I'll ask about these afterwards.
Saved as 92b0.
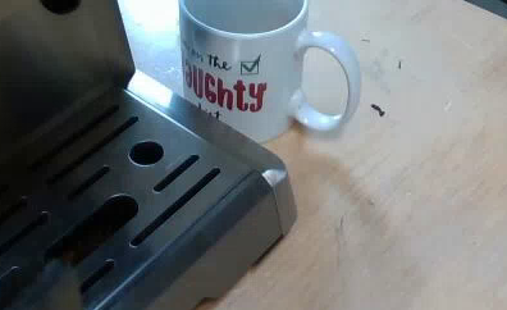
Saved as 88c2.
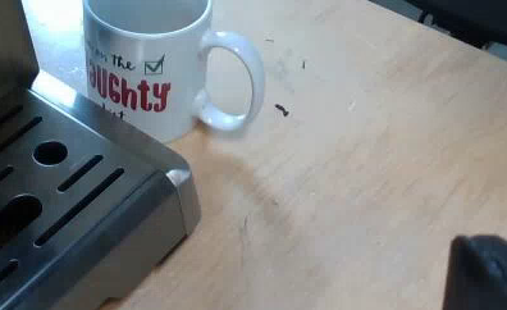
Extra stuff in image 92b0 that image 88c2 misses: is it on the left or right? left
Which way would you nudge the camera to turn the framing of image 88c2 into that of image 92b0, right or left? left
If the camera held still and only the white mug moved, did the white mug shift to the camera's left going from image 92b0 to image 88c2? yes
